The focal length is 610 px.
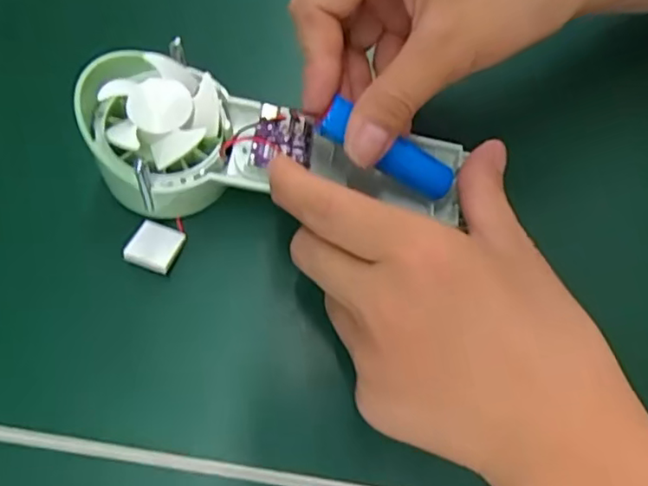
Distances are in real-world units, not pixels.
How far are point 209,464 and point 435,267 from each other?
0.12 metres

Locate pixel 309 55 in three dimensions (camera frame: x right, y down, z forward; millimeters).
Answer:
(-6, -74, 236)

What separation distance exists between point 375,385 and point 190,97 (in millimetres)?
137

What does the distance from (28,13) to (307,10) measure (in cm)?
38.2

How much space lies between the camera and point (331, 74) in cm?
23.7

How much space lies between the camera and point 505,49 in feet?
0.75

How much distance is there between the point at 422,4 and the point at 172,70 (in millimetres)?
108

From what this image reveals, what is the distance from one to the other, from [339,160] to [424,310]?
102 millimetres

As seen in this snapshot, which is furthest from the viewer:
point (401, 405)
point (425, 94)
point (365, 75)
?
point (365, 75)

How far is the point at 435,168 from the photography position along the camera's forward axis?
0.27m

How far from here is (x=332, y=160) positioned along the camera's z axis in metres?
0.28

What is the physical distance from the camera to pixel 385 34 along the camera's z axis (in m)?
0.28

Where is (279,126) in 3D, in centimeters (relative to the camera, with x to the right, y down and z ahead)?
(-2.0, -5.2, 26.9)

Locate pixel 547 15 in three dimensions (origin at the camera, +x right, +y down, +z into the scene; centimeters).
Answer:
(8.5, -8.7, 22.5)

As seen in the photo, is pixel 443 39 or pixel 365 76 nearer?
pixel 443 39

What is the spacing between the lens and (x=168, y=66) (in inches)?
10.07

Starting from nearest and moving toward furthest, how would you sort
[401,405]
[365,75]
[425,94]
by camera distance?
[401,405], [425,94], [365,75]

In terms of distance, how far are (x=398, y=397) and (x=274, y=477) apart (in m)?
0.07

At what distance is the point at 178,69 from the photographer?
0.26 meters

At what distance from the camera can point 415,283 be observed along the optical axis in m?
0.20

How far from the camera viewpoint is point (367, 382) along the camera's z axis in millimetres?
214

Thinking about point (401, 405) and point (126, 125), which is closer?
point (401, 405)

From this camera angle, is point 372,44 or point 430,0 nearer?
point 430,0
